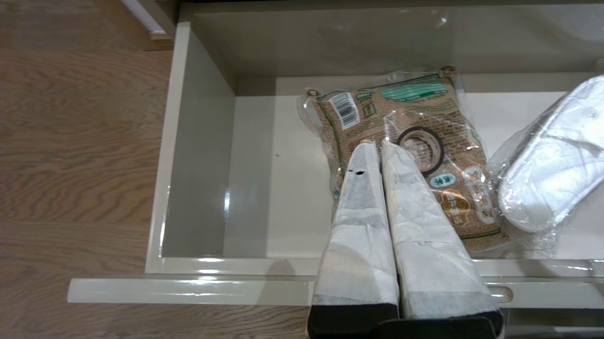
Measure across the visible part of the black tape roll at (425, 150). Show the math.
Actual span ≈ 6.3 cm
Edges: (407, 128), (439, 166)
Span in the image = √((439 - 407)² + (166 - 128)²) = 50 px
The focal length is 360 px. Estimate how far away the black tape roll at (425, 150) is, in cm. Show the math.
Distance from the camera = focal length × actual span / span in the image = 360 × 6.3 / 50 = 45.4 cm
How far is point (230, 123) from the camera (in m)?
0.517
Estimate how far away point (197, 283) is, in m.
0.273
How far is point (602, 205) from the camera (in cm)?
47.9
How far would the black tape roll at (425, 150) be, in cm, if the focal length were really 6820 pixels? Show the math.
Distance from the camera = focal length × actual span / span in the image = 6820 × 6.3 / 50 = 859.3 cm
